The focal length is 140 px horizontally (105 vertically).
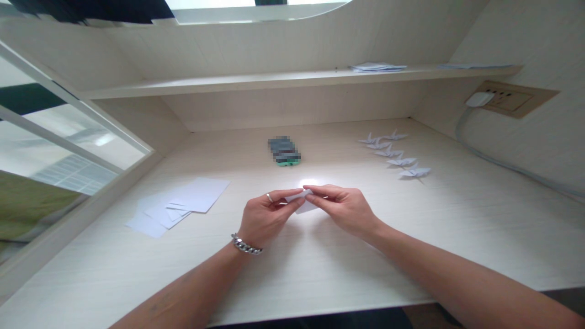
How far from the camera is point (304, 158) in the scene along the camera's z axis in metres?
0.439

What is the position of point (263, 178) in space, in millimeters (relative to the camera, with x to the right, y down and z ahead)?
(-91, 45, 380)

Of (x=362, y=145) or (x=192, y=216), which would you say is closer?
(x=192, y=216)

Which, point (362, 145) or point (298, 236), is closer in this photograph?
point (298, 236)

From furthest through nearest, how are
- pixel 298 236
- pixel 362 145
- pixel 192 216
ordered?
1. pixel 362 145
2. pixel 192 216
3. pixel 298 236

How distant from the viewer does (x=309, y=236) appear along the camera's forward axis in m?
0.257

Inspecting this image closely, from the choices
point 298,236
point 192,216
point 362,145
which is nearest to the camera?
point 298,236

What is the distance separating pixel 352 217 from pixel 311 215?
0.104 meters

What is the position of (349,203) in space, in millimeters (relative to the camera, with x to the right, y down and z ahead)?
(73, 74, 208)

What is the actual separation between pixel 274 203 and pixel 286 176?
13.2cm

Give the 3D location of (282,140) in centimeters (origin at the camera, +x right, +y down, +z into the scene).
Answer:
(-5.6, -11.3, 50.0)

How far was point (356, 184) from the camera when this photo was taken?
35.5 centimetres

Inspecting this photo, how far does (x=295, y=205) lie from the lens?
234mm

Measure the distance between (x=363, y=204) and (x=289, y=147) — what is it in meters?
0.334

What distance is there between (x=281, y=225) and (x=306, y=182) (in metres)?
0.171

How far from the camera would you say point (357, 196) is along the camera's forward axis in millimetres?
214

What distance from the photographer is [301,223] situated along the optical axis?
0.907ft

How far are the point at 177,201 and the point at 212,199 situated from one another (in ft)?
0.255

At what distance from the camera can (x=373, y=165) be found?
40.0 cm

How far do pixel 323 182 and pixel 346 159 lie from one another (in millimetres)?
126

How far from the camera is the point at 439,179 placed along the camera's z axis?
0.343m

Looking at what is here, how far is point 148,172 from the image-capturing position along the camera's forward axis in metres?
0.410
